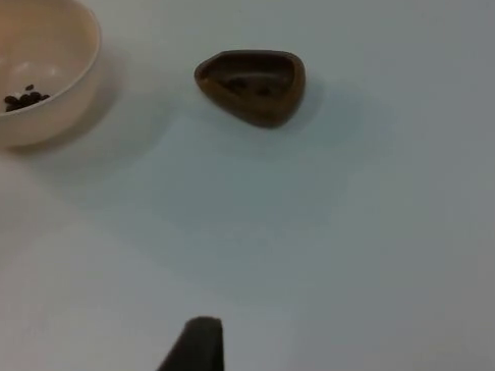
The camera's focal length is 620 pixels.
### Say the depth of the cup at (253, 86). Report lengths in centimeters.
51.6 cm

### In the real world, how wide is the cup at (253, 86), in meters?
0.086 m

